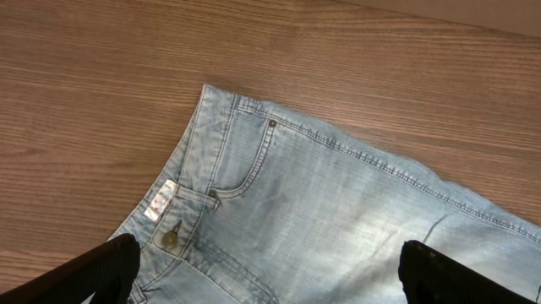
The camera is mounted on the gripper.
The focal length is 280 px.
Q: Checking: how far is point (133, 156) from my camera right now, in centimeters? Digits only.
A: 34
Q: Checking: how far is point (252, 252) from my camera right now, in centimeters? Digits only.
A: 34
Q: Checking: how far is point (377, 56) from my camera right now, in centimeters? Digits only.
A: 37
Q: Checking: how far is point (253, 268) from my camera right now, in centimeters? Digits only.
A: 34
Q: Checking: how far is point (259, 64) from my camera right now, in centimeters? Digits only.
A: 36
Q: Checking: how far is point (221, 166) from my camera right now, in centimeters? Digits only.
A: 34
